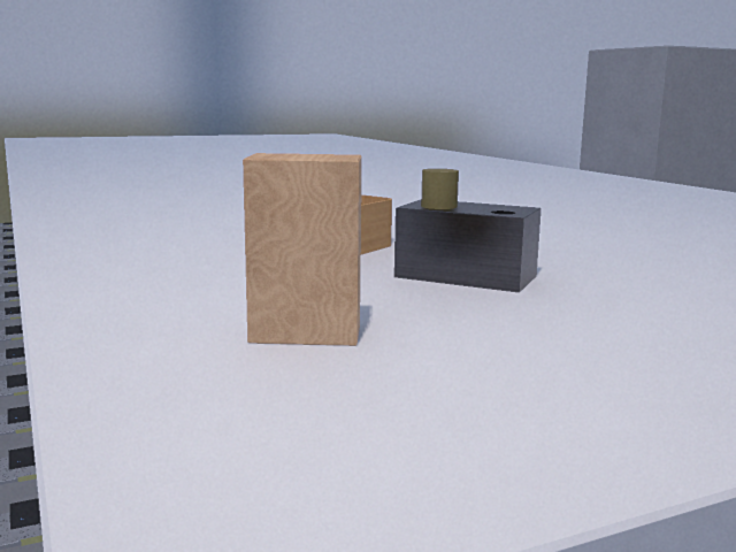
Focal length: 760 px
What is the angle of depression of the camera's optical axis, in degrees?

Roughly 14 deg

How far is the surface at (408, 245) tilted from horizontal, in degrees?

Roughly 90 deg

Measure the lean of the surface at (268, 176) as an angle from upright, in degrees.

Roughly 0 deg

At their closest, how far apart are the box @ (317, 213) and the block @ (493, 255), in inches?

Roughly 4.3 in

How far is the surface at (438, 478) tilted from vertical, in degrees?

Roughly 90 deg

